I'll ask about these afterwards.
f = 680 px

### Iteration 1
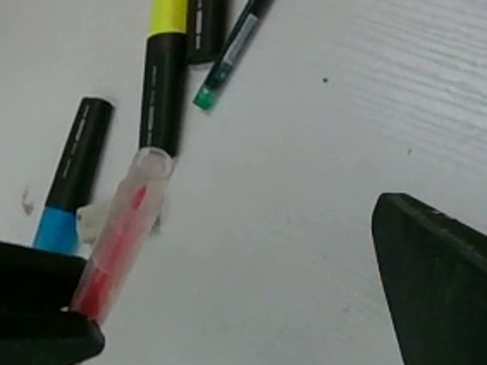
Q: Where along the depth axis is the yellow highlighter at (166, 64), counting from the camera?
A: 382 mm.
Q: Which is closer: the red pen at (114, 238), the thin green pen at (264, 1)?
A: The red pen.
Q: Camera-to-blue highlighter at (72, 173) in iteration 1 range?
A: 404 mm.

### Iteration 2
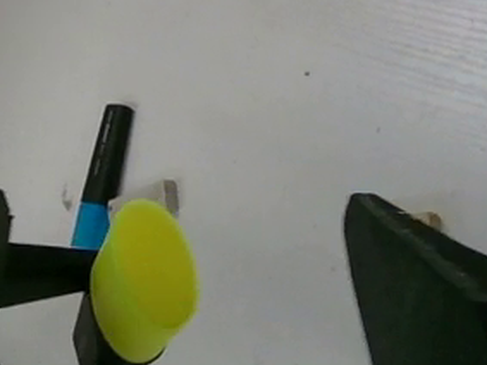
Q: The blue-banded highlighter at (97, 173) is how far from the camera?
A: 468 mm.
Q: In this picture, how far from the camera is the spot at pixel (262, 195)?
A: 392 mm.
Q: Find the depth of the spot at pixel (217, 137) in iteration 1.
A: 366 mm.

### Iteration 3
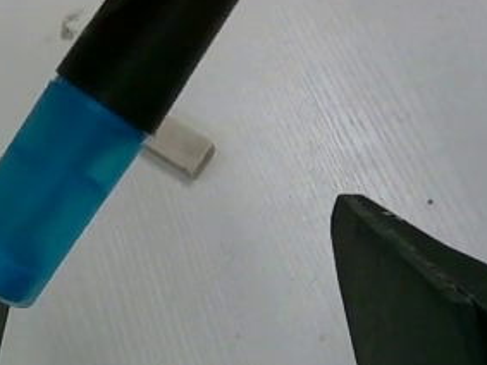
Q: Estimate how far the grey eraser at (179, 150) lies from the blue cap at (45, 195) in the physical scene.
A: 251 mm.

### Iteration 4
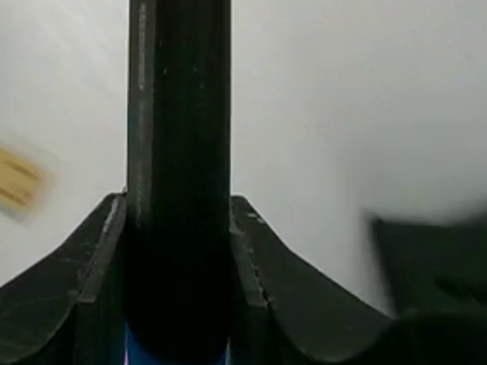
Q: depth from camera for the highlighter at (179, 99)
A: 110 mm.
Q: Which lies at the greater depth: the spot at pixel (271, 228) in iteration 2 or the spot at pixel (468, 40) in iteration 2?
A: The spot at pixel (271, 228) in iteration 2.
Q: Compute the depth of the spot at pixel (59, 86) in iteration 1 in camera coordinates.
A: 453 mm.
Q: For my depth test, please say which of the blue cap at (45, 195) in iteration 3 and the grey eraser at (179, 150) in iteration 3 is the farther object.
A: The grey eraser.
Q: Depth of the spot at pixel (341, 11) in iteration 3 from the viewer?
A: 386 mm.
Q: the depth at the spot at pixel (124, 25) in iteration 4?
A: 328 mm.
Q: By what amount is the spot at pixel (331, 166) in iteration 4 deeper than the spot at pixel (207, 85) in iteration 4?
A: 258 mm.
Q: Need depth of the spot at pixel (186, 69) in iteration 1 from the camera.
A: 391 mm.
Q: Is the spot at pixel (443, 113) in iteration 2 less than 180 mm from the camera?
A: No.
